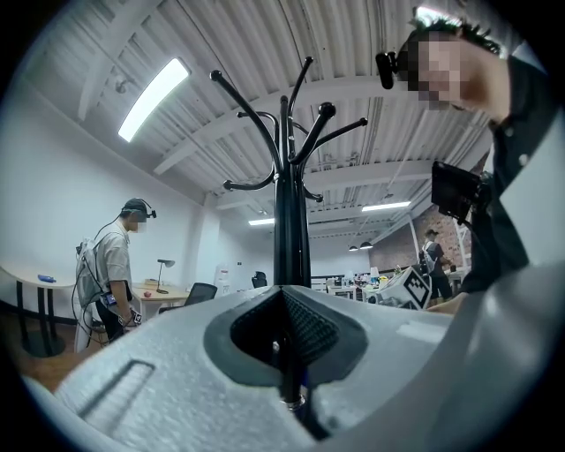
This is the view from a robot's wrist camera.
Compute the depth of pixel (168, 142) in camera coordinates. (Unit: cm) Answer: 163.7 centimeters
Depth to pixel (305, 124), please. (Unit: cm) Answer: 161.1 centimeters
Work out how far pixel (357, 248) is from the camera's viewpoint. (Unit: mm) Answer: 4407 millimeters
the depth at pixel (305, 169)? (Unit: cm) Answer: 250.6 centimeters
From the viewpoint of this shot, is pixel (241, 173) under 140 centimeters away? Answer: no
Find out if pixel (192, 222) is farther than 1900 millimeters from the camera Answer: yes
